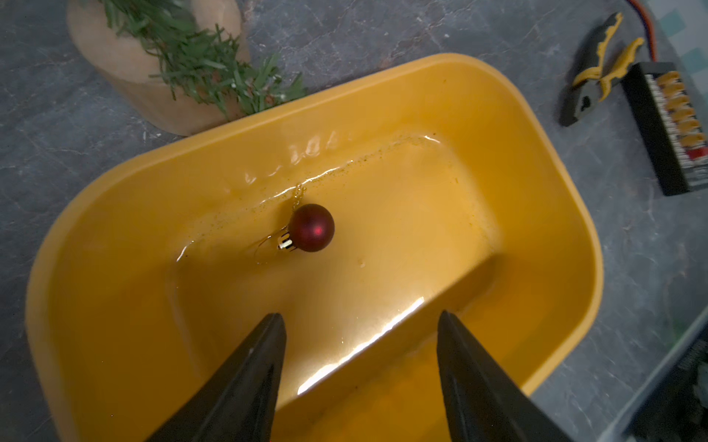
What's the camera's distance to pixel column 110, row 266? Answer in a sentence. It's roughly 4.1 in from the lens.
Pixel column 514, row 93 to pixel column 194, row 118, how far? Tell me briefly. Roughly 7.7 in.
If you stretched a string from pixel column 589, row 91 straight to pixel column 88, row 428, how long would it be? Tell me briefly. Around 17.3 in, point to point.
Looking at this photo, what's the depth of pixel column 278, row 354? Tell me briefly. Close to 3.9 in.
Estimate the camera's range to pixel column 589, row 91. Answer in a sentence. Pixel column 589, row 91 sits about 10.6 in away.
